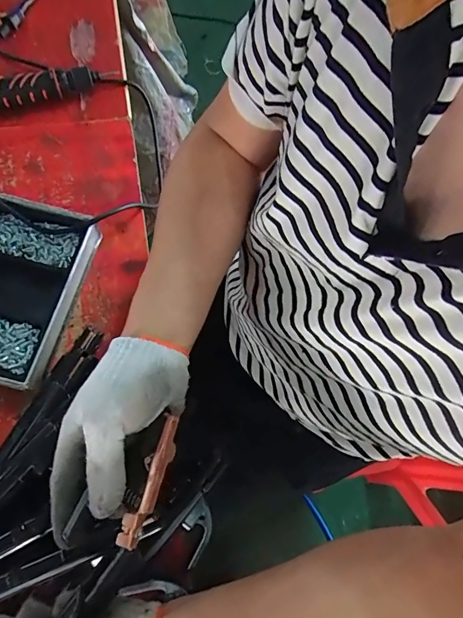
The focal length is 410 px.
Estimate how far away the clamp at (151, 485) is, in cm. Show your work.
Edge pixels: (179, 416), (123, 548)
Real size ~ 10.6 cm
Apparent size = sqrt((179 - 123)**2 + (548 - 416)**2) = 143 px
Depth = focal length * real size / apparent size = 410 * 10.6 / 143 = 30.4 cm
